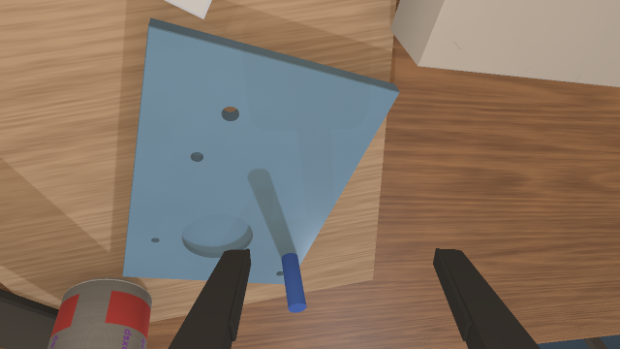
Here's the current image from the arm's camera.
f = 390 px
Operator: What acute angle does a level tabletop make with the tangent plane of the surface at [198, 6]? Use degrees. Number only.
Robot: 0
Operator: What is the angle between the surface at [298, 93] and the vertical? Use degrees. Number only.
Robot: 90
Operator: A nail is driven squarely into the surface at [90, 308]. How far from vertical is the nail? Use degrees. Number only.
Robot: 90
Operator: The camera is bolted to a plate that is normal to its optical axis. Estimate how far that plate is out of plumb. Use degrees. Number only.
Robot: 45
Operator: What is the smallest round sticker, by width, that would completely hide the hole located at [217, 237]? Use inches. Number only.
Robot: 2
